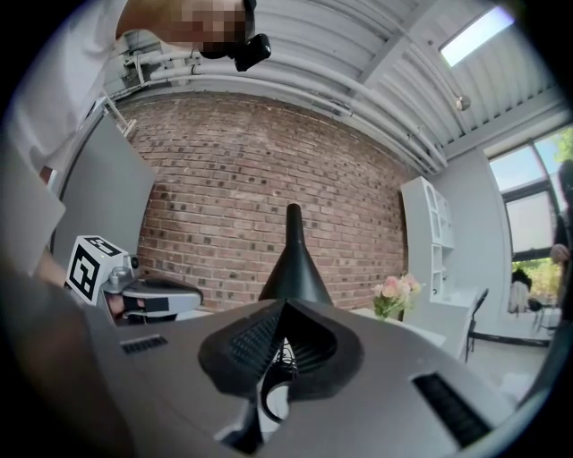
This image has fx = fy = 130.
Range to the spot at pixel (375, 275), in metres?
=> 0.983 m from the camera.
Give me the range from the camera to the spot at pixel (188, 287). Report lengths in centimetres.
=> Looks like 16.3 cm.
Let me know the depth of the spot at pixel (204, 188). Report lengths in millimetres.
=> Depth: 731 mm.
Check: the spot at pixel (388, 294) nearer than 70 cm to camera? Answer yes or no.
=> yes
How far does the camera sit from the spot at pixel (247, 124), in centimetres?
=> Around 88.8 cm.
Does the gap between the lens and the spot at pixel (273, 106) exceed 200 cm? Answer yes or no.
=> no
